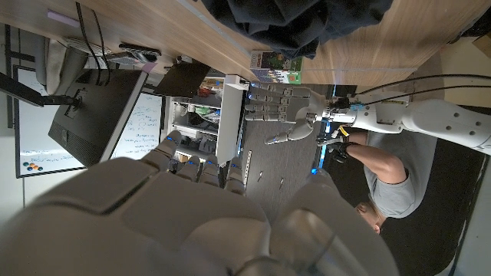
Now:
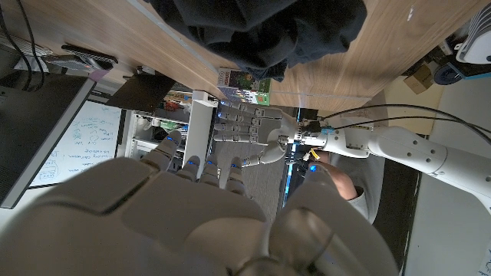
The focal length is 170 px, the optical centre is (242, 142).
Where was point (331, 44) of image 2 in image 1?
[361, 19]
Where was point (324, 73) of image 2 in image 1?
[359, 45]
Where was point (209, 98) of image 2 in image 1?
[240, 81]
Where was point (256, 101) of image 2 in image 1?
[288, 80]
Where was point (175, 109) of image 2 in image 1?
[207, 95]
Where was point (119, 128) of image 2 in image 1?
[161, 115]
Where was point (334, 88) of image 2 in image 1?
[372, 60]
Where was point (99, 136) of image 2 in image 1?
[146, 123]
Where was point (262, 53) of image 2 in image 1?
[295, 35]
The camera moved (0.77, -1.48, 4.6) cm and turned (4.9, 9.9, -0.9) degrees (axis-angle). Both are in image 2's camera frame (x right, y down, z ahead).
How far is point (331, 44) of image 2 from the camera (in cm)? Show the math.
Match in image 1: (361, 19)
Lens distortion: small, but non-square pixels can throw off triangulation
Estimated depth ~ 18.5 cm
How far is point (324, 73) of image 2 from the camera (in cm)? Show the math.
Match in image 1: (359, 45)
Lens distortion: small, but non-square pixels can throw off triangulation
Estimated depth ~ 40.4 cm
